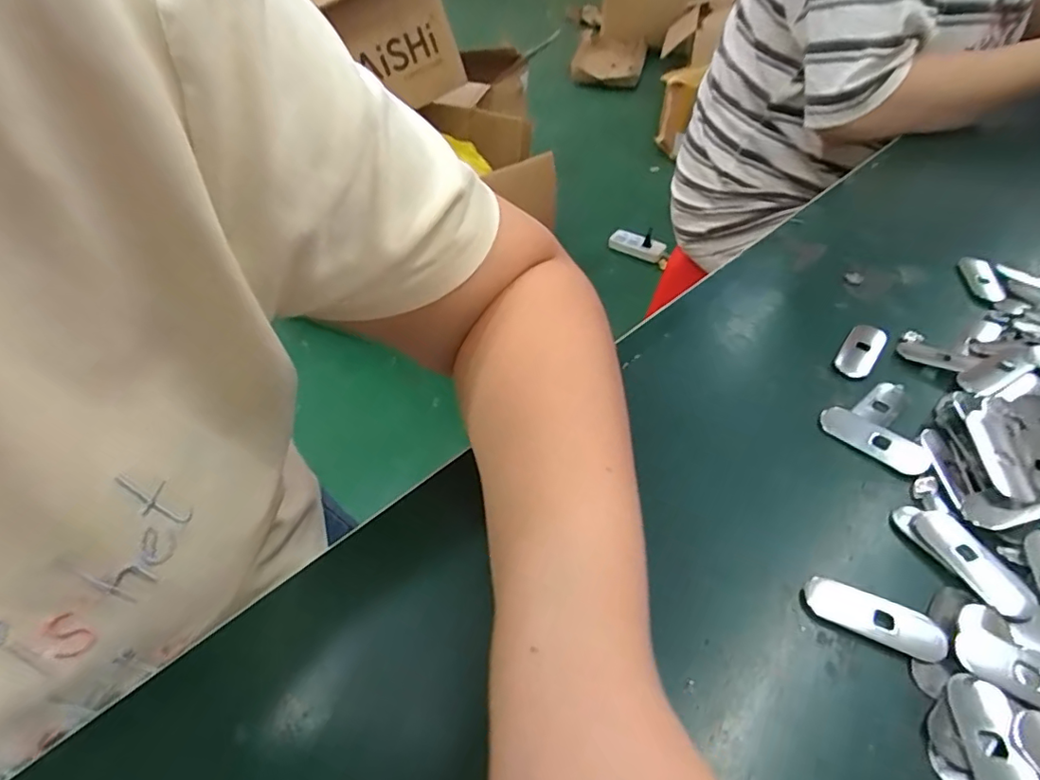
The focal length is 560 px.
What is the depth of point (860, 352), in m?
0.330
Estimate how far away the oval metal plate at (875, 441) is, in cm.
28.6
